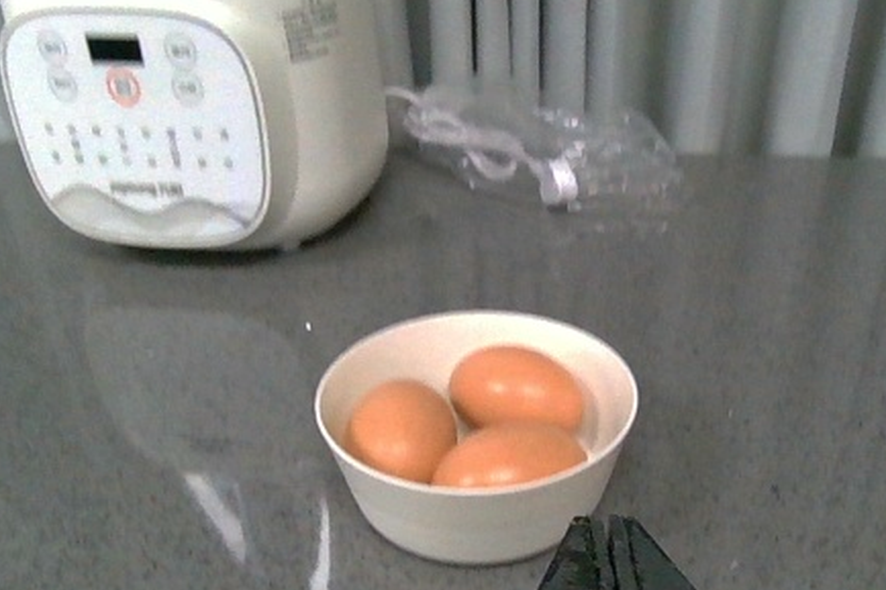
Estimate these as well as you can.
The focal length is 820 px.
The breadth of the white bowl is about 11.0 centimetres.
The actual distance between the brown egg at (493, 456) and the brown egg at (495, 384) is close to 5.5 centimetres.
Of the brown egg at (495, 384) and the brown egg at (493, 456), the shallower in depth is the brown egg at (493, 456).
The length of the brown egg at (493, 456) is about 5.0 centimetres.
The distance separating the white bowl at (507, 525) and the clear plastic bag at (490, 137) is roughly 45.2 centimetres.
